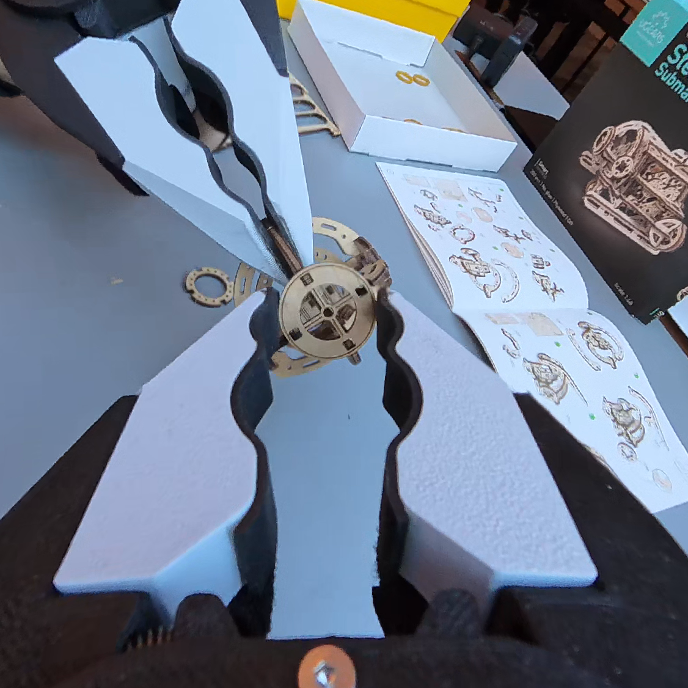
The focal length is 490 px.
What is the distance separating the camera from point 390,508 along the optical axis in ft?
0.241

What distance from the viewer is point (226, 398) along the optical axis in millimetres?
93

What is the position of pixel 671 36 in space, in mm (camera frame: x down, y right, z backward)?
(-232, 246, -371)

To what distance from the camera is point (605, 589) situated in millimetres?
63

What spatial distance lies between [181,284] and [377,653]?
23.4cm

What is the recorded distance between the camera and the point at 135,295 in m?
0.245

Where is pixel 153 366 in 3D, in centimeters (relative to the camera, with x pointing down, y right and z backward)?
(1.1, -8.8, -22.6)

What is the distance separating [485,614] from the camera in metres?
0.067

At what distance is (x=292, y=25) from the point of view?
0.467m

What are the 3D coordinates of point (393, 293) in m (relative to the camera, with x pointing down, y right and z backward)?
(-0.013, 0.013, -0.128)

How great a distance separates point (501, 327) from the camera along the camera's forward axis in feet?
1.079

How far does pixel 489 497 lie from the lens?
74 mm

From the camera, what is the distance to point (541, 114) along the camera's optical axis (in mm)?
626
